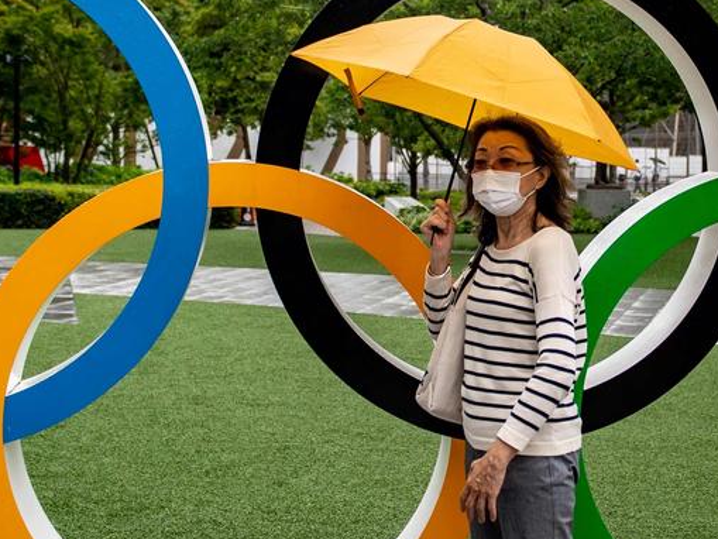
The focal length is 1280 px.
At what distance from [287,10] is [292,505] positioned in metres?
14.3

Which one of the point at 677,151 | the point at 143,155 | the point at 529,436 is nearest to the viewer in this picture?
the point at 529,436

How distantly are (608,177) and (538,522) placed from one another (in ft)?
109

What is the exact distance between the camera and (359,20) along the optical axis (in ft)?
14.8

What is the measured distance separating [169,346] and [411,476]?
5.35 metres

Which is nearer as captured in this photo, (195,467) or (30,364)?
(195,467)

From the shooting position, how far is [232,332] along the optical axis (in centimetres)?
1420

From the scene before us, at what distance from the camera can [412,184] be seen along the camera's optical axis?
4099 cm

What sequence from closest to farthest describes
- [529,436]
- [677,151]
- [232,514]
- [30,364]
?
[529,436], [232,514], [30,364], [677,151]

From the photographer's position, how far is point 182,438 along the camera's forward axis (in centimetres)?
943

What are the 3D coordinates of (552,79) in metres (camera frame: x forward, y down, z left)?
(3.99, -0.60, -0.61)

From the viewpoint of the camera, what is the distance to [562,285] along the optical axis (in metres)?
3.92

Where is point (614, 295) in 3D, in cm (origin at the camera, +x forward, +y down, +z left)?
(483, 10, -98)

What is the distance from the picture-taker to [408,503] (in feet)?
25.6

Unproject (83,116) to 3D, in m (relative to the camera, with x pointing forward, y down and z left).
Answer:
(38.01, -4.44, 7.90)

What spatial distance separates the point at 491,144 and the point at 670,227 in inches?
41.8

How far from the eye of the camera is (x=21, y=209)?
30902 mm

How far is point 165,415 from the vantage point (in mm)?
10149

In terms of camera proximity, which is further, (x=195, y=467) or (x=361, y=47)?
(x=195, y=467)

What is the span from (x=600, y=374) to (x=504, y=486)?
95cm

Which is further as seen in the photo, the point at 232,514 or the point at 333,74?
the point at 232,514

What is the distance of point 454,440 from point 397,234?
31.5 inches

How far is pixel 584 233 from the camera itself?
25.9m
